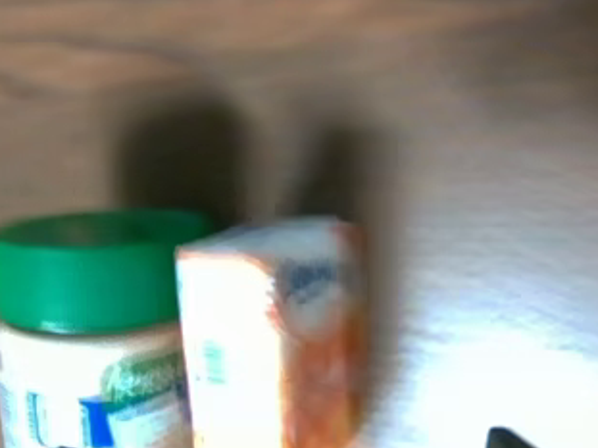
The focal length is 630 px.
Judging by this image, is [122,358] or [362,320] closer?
[122,358]

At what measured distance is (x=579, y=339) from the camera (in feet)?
0.52

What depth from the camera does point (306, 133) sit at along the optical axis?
18.8 centimetres

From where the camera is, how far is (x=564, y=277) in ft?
0.52

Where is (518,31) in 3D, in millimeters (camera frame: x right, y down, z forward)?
(52, -46, 155)

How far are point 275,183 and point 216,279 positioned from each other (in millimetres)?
58

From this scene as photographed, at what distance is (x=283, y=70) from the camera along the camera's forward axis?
0.19 metres

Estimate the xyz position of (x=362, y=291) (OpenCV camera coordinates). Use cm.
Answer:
(1.9, 2.0, 18.7)

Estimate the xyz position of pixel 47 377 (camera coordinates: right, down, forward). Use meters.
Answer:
(-0.069, 0.042, 0.165)

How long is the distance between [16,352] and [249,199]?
8.3 cm

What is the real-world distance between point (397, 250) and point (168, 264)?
6.5 centimetres

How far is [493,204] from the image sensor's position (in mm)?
164

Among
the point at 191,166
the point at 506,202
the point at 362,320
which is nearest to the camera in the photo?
the point at 506,202

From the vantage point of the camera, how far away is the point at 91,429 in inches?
6.52

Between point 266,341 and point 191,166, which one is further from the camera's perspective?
point 191,166

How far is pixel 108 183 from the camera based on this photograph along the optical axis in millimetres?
232

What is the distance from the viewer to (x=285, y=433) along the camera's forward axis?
14.6 centimetres

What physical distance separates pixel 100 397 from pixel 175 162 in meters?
0.09

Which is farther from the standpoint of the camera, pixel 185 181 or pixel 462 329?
pixel 185 181

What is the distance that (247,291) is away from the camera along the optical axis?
142 mm

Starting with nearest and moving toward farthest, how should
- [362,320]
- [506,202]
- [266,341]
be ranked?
[266,341] → [506,202] → [362,320]

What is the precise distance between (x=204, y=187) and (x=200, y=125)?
0.02 meters

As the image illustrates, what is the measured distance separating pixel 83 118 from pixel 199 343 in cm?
12.1
